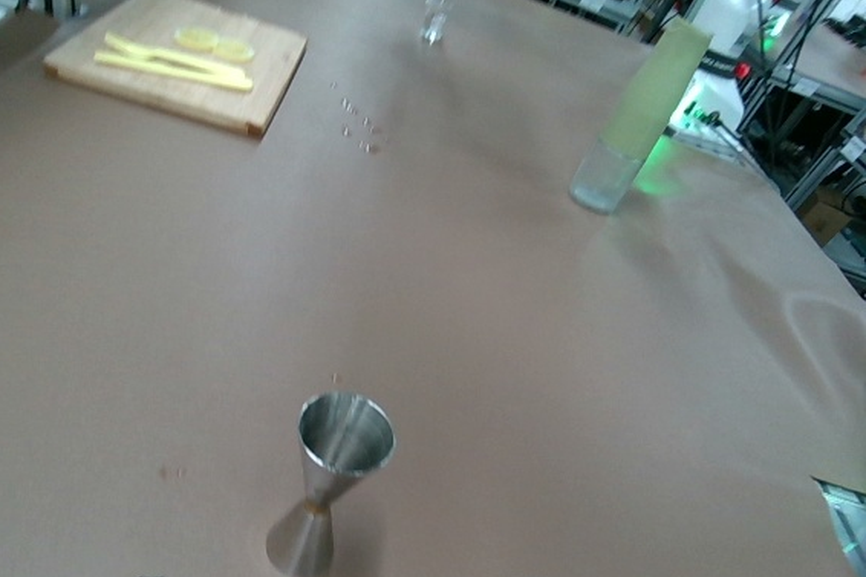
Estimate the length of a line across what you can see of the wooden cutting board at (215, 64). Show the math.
True size ~ 24.2 cm
Edge pixels: (89, 27), (287, 86)
Size in pixels = sqrt((287 - 89)**2 + (86 - 27)**2) = 207 px
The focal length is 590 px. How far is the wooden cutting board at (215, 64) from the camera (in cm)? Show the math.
Distance = focal length * true size / size in pixels = 590 * 24.2 / 207 = 69.0 cm
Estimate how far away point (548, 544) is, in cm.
41.2
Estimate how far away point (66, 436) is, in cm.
36.3
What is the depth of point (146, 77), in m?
0.666
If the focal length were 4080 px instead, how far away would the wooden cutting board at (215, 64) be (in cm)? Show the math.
Distance = focal length * true size / size in pixels = 4080 * 24.2 / 207 = 477.0 cm
